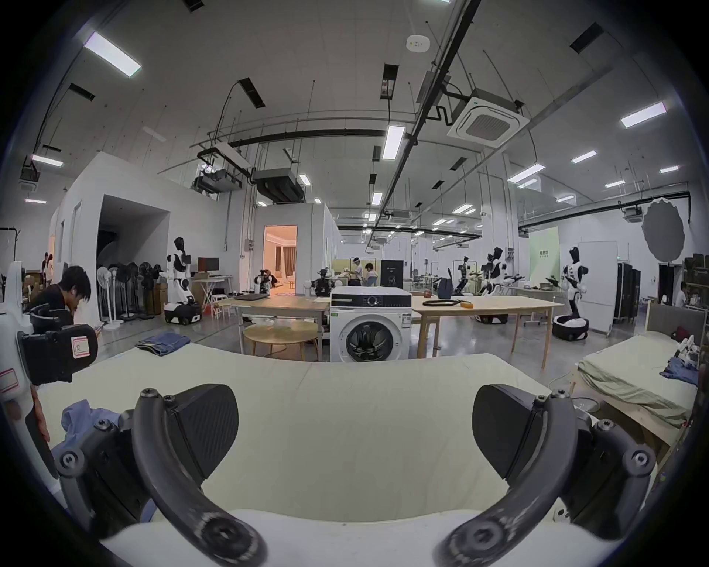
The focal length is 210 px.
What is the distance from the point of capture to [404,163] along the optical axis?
449.5 centimetres

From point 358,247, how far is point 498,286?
6.008 metres

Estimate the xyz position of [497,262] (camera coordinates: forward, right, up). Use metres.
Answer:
(3.656, 2.946, 0.439)

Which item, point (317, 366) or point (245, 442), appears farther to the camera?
point (317, 366)

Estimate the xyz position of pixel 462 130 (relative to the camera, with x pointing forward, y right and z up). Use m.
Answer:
(2.449, 1.709, 2.429)

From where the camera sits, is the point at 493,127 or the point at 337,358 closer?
the point at 337,358

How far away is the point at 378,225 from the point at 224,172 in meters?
6.286

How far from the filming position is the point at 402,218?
8941mm

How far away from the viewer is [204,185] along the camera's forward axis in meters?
4.534

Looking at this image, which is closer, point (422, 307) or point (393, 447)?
point (393, 447)

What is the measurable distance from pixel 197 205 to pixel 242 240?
1726mm

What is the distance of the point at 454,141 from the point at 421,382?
7344 millimetres

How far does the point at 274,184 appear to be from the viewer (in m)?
4.990

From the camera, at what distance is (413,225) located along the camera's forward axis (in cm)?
892.1

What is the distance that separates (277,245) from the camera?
6.593 meters

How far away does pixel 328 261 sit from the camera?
7543 mm

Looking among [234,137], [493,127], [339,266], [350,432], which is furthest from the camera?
[339,266]

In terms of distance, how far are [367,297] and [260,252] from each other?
5867mm

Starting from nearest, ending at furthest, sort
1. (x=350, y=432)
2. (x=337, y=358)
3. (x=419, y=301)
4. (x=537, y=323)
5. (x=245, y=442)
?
(x=245, y=442), (x=350, y=432), (x=337, y=358), (x=419, y=301), (x=537, y=323)

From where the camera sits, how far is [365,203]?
9292 millimetres

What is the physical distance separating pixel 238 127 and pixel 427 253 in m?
8.418

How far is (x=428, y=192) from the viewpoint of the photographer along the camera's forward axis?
903.1 cm

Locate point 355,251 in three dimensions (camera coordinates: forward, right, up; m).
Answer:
(8.748, 0.056, 1.348)
